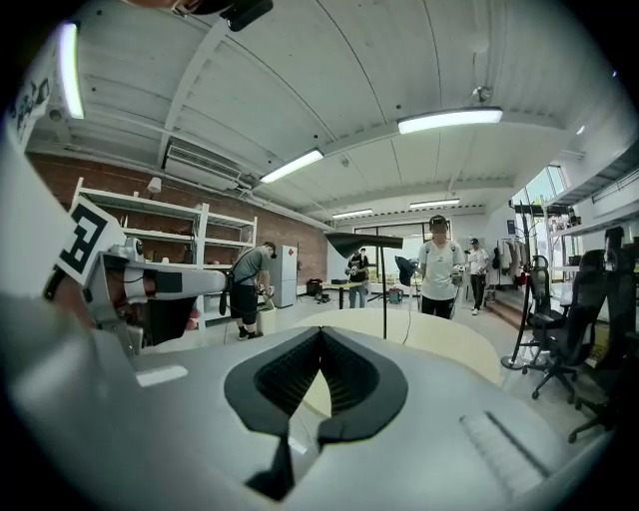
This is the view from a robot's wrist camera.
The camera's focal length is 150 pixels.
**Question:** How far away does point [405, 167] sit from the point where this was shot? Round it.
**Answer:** about 202 cm

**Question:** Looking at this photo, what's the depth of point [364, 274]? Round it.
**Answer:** about 267 cm

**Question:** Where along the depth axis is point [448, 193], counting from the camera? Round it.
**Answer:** about 228 cm

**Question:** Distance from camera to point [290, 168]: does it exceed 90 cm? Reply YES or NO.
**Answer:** YES

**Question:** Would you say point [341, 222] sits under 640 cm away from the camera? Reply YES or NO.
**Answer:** YES

